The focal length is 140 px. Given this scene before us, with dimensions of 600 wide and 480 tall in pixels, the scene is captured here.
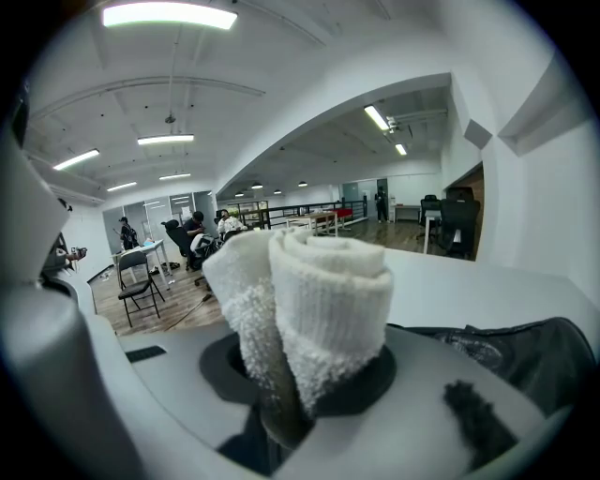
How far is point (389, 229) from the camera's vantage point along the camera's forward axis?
418.6cm

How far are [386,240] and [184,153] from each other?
24.431 ft

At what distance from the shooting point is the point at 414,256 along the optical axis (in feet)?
1.57

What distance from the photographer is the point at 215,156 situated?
4.96 m

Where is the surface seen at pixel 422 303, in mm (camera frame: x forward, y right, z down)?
(242, 267, 136)

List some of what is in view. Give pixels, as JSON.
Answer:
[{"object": "cloth", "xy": [320, 300]}, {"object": "backpack", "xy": [531, 352]}]

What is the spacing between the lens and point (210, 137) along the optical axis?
11.495 feet

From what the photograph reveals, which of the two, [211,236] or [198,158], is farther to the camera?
[198,158]

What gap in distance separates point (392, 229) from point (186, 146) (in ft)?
25.10

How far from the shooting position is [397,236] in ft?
10.90

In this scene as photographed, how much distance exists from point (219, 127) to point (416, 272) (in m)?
5.19

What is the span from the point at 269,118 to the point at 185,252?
273.9 centimetres

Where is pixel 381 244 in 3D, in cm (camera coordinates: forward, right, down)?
(297.3, 180.3, 5.0)

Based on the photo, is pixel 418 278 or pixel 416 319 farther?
pixel 418 278

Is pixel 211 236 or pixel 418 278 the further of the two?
pixel 211 236

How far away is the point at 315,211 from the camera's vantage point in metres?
3.92

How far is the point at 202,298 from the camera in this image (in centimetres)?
155.0

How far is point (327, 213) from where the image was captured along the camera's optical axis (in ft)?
11.28
